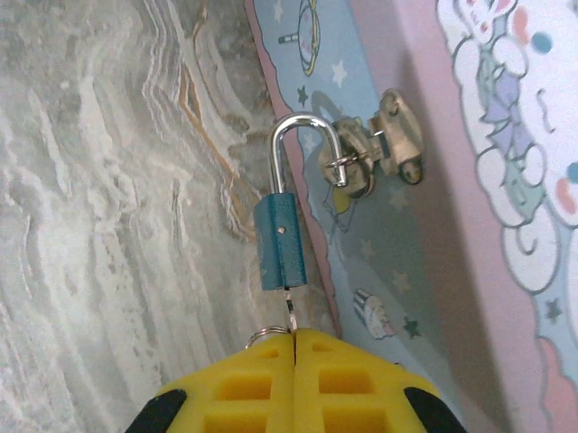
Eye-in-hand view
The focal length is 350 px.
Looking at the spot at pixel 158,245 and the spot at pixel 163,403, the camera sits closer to the spot at pixel 163,403.
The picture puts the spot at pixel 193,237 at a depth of 123 mm.
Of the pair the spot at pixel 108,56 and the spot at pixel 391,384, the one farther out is the spot at pixel 108,56.
